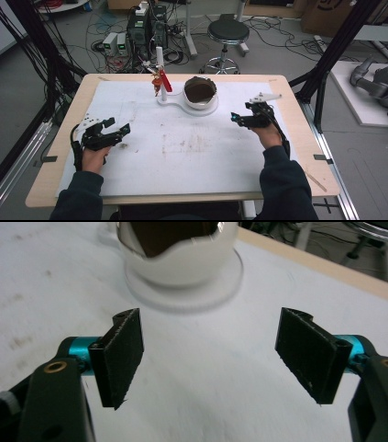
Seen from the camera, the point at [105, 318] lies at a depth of 236 millimeters.
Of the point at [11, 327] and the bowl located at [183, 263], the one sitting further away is the point at [11, 327].
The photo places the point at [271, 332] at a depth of 231 millimeters.
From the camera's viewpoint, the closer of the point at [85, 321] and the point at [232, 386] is the point at [232, 386].
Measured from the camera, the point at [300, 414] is 180 millimeters away.
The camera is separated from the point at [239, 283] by 266 millimeters.
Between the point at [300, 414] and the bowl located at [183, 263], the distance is 178 millimeters.
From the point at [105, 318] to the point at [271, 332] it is 196 millimeters.
